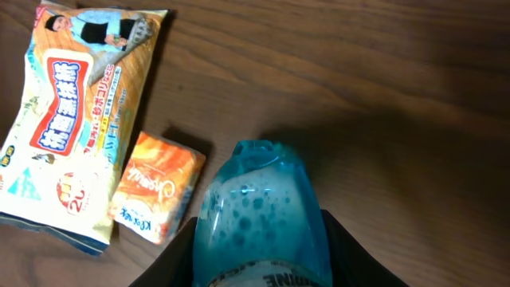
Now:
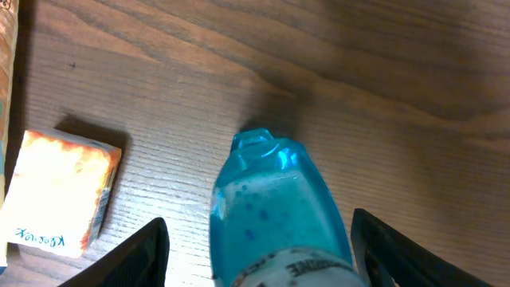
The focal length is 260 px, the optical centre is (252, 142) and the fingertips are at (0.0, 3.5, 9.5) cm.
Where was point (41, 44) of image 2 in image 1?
[163, 73]
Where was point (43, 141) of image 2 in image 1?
[149, 140]
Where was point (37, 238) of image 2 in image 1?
[133, 219]
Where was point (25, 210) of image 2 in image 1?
[129, 196]
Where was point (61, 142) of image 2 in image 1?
[162, 142]
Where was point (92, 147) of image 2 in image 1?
[182, 148]
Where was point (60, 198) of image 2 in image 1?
[153, 187]
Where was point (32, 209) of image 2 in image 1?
[133, 194]
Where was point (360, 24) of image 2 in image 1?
[448, 39]
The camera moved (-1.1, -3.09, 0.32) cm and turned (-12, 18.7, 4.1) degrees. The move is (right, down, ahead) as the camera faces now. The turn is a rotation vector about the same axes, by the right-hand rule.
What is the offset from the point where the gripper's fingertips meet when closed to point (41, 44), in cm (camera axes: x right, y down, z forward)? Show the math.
In image 1: (163, 73)
Lens distortion: small
Corrected for the turn = (163, 73) rotated by (12, -18.7, -4.1) degrees = (27, 0)
Disparity in y = 0 − 44 = -44 px
Pixels from centre = 0 − 142 = -142 px
Depth = (focal length × move down − pixels from centre × move ahead) / disparity = (260 × (-3.09) − (-142) × 0.32) / (-44) = (-803.4 − (-45.44)) / (-44) = -757.96 / (-44) = 17.2 cm
Right of the camera ≈ -14.2 cm
Down from the camera ≈ -6.6 cm
Offset = (right, down, depth) − fingertips = (-14.2, -6.6, 17.2) − (0.0, 3.5, 9.5) = (-14.2, -10.1, 7.7) cm
Would the fingertips close on that exact spot? no
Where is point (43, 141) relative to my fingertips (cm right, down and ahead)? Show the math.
In image 1: (149, 140)
Lens distortion: small
Corrected for the turn = (149, 140) rotated by (12, -18.7, -4.1) degrees = (25, 90)
Disparity in y = 90 − 141 = -51 px
Pixels from centre = 90 − 142 = -52 px
Depth = (focal length × move down − pixels from centre × move ahead) / disparity = (260 × (-3.09) − (-52) × 0.32) / (-51) = (-803.4 − (-16.64)) / (-51) = -786.76 / (-51) = 15.4 cm
Right of the camera ≈ -12.6 cm
Down from the camera ≈ -0.1 cm
Offset = (right, down, depth) − fingertips = (-12.6, -0.1, 15.4) − (0.0, 3.5, 9.5) = (-12.6, -3.6, 5.9) cm
Would the fingertips close on that exact spot? no
